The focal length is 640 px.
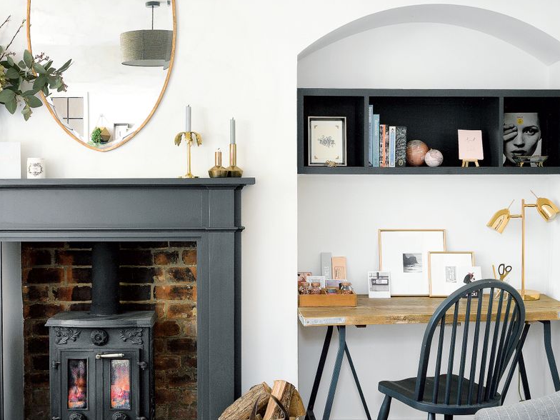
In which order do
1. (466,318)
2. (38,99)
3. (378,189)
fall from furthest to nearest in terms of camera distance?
(378,189), (38,99), (466,318)

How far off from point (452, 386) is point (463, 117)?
4.79 feet

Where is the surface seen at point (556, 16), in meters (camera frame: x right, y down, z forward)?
(1.34, -0.94, 3.14)

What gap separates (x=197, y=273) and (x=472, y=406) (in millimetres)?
1281

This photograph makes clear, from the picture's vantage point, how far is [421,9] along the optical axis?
316 centimetres

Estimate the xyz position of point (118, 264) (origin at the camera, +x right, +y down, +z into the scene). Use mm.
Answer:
(-801, 271, 3149)

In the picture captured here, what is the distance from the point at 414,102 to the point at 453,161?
384 mm

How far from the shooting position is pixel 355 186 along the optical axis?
11.3 ft

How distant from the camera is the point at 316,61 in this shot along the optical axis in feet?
11.1

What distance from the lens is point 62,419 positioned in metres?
2.92

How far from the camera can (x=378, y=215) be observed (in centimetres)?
346

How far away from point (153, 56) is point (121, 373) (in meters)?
1.48

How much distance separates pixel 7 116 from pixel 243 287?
4.51ft

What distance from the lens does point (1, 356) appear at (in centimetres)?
291

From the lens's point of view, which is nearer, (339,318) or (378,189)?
(339,318)

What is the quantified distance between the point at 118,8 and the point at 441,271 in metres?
2.10

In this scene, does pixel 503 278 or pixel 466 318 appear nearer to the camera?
pixel 466 318

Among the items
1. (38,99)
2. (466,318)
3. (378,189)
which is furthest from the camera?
(378,189)

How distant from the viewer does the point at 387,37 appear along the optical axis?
11.2ft

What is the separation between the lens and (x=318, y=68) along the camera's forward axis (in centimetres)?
338

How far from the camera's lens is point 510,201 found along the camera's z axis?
11.5ft

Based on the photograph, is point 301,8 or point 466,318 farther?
point 301,8

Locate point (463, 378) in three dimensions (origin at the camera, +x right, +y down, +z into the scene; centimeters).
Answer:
(74, 68, 261)
